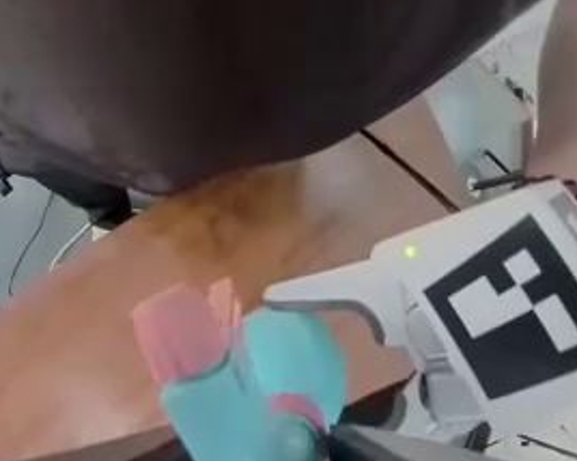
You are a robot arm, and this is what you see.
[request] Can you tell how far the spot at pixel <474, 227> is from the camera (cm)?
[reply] 10.4 centimetres.
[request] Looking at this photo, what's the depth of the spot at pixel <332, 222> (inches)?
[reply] 17.2 inches.
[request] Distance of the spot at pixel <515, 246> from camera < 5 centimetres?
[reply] No.
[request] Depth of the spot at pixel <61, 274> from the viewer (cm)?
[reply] 29.2 centimetres.
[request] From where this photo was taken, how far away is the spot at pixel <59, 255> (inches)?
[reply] 37.0 inches.
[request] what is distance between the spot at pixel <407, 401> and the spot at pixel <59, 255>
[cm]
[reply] 113.5 centimetres.
